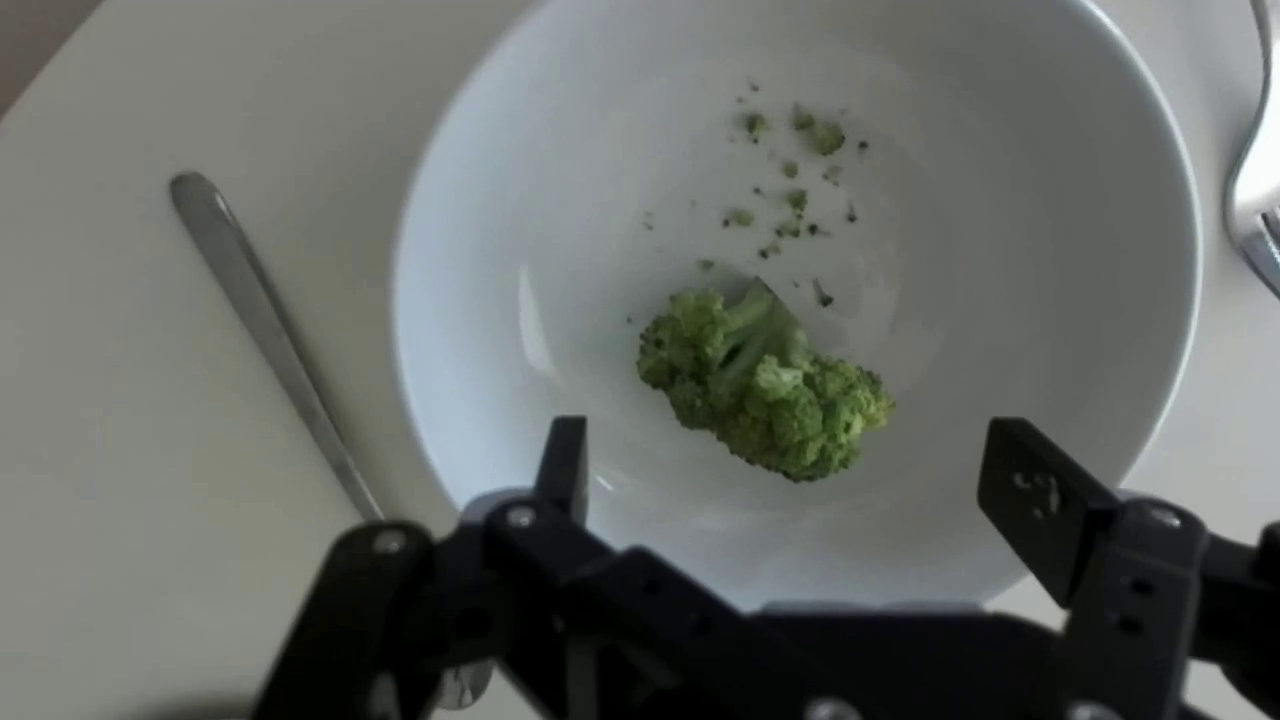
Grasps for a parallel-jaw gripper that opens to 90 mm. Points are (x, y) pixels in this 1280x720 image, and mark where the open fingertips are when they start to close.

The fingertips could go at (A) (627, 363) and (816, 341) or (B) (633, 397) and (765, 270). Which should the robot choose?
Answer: B

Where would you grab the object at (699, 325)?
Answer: [[695, 448], [824, 287]]

